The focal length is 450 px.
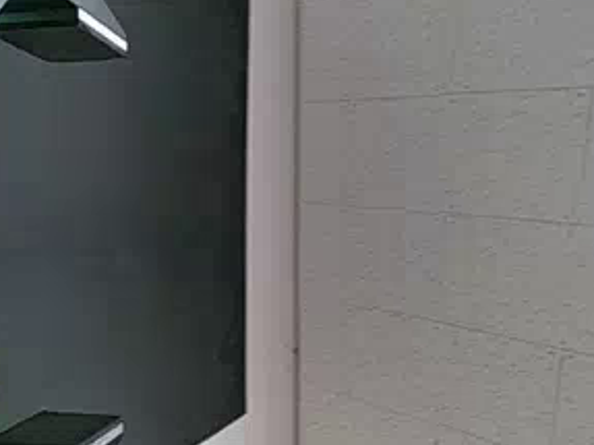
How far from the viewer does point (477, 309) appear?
108.8 cm

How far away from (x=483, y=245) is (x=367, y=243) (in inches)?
12.97

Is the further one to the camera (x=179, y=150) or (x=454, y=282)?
(x=454, y=282)

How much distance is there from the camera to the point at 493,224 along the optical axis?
1038mm

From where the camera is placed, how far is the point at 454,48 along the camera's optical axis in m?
1.05

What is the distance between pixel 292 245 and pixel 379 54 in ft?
2.02

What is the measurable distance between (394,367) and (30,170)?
39.27 inches

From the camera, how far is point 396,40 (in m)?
1.14

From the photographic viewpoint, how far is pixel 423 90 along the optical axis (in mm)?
1112

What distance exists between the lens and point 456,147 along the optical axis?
3.528ft

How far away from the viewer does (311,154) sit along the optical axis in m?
1.35

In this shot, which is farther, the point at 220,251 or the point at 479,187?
the point at 220,251

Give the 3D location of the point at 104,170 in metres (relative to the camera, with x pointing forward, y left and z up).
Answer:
(0.883, 0.357, 0.096)

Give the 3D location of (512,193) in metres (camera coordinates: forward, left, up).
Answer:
(1.003, -0.507, 0.069)

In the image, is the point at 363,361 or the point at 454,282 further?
the point at 363,361

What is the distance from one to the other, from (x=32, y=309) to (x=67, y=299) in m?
0.06

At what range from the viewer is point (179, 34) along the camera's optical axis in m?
0.96
